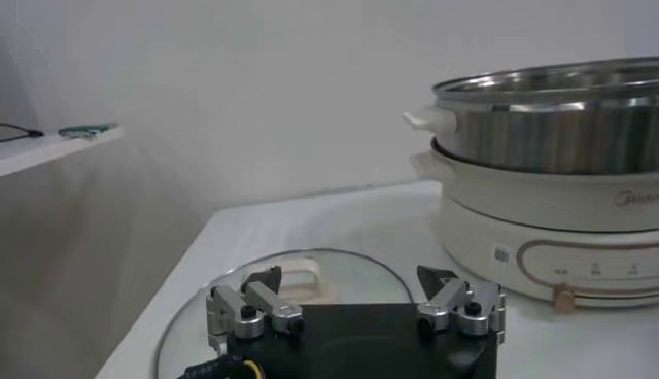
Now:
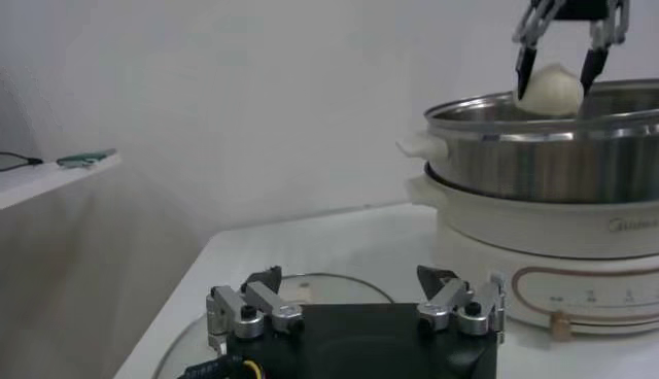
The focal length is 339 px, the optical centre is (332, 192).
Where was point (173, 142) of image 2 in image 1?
[175, 118]
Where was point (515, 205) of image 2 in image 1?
[523, 177]
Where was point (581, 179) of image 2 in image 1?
[592, 150]
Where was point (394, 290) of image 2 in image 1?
[397, 266]
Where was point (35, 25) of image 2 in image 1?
out of view
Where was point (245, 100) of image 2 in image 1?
[248, 75]
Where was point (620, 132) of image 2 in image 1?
[633, 101]
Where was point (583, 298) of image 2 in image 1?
[587, 270]
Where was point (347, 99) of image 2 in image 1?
[352, 76]
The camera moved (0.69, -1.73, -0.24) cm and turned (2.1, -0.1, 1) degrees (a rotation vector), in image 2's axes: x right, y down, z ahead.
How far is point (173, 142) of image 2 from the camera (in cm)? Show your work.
Match in image 1: (175, 118)
Lens distortion: small
Corrected for the turn = (175, 118) rotated by (-2.1, 0.1, -1) degrees = (176, 134)
Parallax in y = 134 - 142 = -8 px, too small to triangulate
Estimated depth: about 68.4 cm
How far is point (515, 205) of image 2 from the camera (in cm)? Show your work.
Match in image 1: (523, 177)
Lens distortion: small
Corrected for the turn = (523, 177) rotated by (-2.1, 0.1, -1) degrees = (523, 186)
Parallax in y = 186 - 205 = -19 px
Pixels from centre = 186 - 192 = -6 px
Depth = (focal length * move down - pixels from centre * move ahead) / parallax = (339 * (-1.73) - (-6) * (-0.24)) / (-19) = (-586.47 - 1.44) / (-19) = -587.91 / (-19) = 30.9 cm
